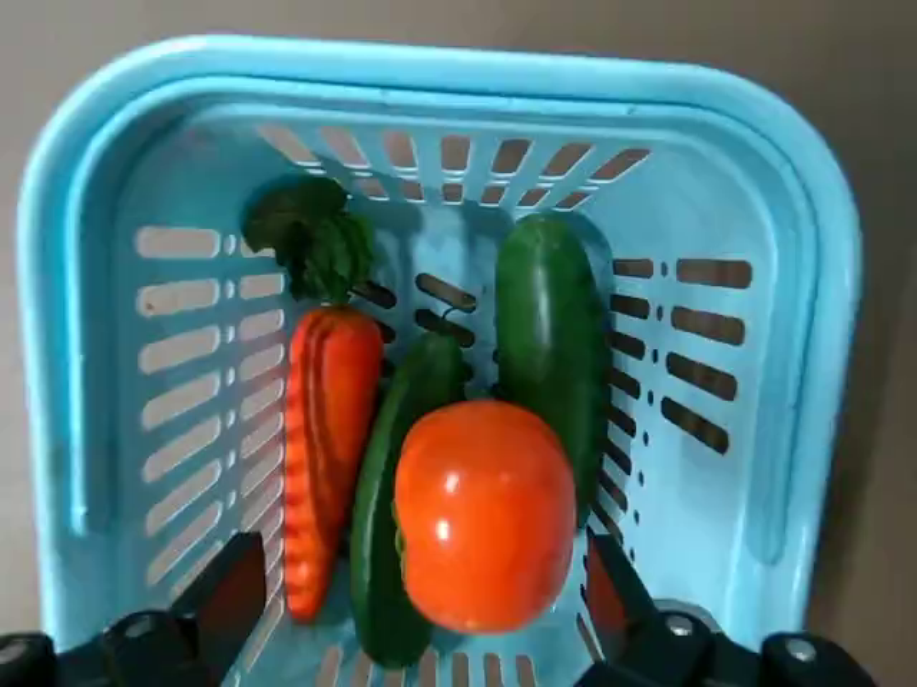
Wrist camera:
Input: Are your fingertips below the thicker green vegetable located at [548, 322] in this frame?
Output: Yes
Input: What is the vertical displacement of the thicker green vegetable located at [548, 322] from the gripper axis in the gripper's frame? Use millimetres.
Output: Up: 54 mm
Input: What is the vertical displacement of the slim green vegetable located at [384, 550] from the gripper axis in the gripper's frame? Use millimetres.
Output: Down: 52 mm
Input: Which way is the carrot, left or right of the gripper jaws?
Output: Left
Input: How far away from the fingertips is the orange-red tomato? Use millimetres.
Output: 39 mm
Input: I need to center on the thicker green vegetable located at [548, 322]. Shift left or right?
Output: Right
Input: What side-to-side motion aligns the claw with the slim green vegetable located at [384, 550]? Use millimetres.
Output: Left: 27 mm
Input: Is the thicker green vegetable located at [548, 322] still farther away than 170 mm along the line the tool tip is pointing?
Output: No
